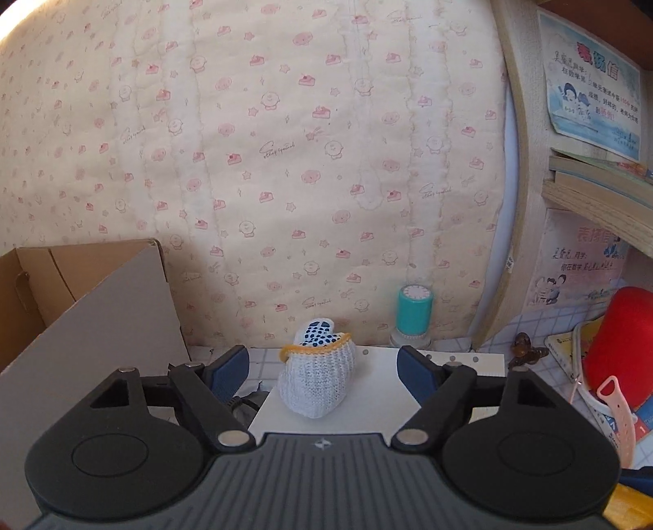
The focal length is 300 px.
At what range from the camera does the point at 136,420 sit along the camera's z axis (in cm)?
5.9

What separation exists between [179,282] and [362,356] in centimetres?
15.9

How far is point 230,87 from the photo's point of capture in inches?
6.37

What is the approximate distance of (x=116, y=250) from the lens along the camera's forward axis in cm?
18.6

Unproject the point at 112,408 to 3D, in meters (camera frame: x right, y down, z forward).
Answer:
(-0.056, 0.036, 0.061)

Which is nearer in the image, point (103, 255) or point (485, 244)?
point (103, 255)

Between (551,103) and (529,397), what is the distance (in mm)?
193

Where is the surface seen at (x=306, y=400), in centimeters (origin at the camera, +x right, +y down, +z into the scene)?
(-1.0, 7.5, 17.3)

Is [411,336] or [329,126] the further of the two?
[411,336]

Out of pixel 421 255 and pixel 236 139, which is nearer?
pixel 236 139

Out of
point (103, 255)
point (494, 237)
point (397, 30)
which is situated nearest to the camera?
point (397, 30)

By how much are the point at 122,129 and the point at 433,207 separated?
235 millimetres

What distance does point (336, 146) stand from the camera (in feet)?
0.598

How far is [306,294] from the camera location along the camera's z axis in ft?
0.788

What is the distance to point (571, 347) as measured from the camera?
0.208 m

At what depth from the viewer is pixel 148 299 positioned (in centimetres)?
17.4

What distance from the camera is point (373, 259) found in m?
0.223

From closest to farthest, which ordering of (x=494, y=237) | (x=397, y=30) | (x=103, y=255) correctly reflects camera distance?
(x=397, y=30)
(x=103, y=255)
(x=494, y=237)

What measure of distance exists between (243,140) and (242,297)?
123mm

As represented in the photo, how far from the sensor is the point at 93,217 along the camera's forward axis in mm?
200

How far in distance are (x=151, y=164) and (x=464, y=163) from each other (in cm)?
22.1

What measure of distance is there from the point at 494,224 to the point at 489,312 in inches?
2.99

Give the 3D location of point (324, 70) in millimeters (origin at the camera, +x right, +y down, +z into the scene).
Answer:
(1, -128, 158)
